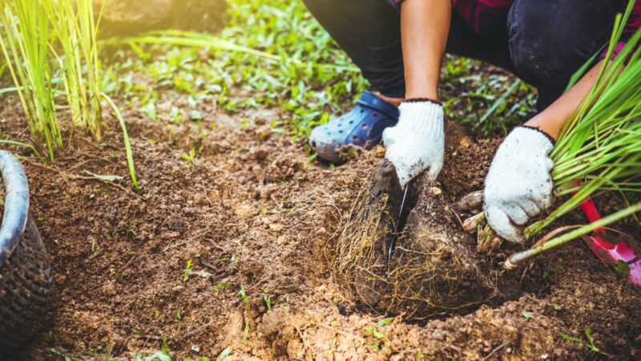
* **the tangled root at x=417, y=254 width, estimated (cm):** 22.2
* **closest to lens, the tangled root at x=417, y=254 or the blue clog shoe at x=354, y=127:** tangled root
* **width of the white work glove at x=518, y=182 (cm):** 8.3
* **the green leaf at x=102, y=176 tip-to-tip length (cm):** 6.0
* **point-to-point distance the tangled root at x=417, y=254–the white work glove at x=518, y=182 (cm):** 15.6
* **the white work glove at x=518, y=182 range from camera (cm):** 83.6
